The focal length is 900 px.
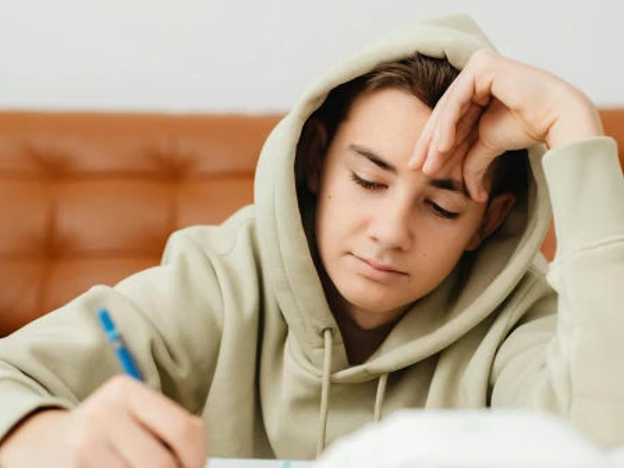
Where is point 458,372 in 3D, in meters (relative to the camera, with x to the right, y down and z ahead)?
(0.19, 0.18, 1.14)

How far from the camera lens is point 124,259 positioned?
1.96m

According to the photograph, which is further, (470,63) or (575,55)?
(575,55)

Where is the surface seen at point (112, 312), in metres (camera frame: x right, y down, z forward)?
(-0.23, 0.09, 1.03)

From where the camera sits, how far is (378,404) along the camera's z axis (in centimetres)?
109

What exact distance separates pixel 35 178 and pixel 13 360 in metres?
1.27

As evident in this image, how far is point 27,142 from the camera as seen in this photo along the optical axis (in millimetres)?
2062

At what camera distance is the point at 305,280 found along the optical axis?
3.56 feet

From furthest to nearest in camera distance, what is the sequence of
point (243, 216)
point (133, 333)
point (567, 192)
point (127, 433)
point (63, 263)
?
point (63, 263) → point (243, 216) → point (133, 333) → point (567, 192) → point (127, 433)

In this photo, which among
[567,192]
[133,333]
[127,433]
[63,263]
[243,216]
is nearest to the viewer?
[127,433]

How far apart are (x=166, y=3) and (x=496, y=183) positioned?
1.44 m

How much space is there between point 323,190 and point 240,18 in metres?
1.33

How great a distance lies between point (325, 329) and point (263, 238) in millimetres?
136

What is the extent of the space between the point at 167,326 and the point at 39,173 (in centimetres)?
110

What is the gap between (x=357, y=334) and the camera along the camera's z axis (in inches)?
47.4

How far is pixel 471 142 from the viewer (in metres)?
1.05

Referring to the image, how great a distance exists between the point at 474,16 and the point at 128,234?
3.43ft

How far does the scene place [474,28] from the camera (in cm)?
126

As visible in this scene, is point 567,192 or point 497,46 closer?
point 567,192

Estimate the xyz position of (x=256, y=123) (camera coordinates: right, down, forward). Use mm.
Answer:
(-126, -254, 2086)

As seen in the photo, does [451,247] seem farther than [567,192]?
Yes

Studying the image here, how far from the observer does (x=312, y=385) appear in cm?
112

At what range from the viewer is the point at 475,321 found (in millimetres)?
1085
